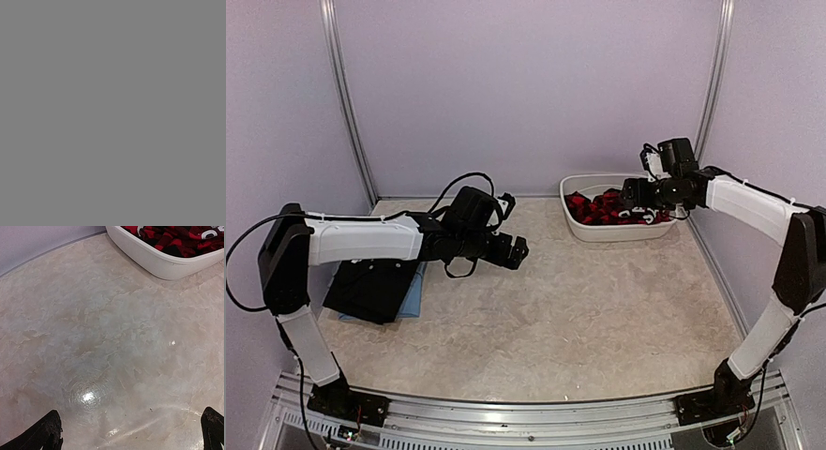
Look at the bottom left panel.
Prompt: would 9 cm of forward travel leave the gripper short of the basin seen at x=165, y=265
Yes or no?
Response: Yes.

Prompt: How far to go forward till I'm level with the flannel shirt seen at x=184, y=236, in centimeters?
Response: 30.0 cm.

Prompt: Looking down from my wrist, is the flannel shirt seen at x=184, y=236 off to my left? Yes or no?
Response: No.

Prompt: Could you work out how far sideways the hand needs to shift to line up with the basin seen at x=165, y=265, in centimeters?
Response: 6.4 cm to the right.

